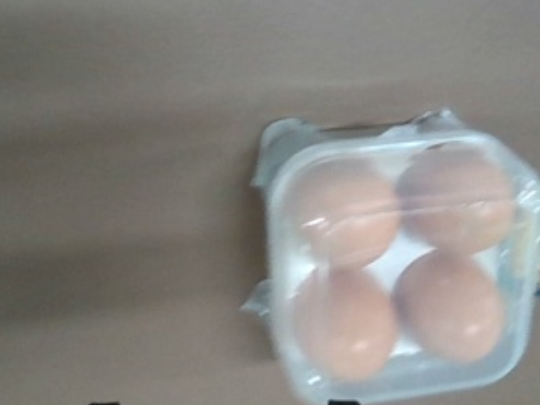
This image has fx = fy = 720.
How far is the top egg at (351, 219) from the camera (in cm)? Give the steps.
Real span ~ 4.1 cm
Endpoints: (316, 165), (377, 258)
Span in pixels = sqrt((377 - 316)**2 + (258 - 165)**2) = 111 px
Distance = focal length * real span / span in pixels = 720 * 4.1 / 111 = 26.6 cm
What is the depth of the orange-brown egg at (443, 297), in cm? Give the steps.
Real span ~ 4.5 cm
Endpoints: (411, 265), (493, 348)
Span in pixels = sqrt((493 - 411)**2 + (348 - 265)**2) = 117 px
Distance = focal length * real span / span in pixels = 720 * 4.5 / 117 = 27.7 cm
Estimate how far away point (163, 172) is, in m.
0.295
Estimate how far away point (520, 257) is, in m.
0.273
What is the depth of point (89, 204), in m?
0.292
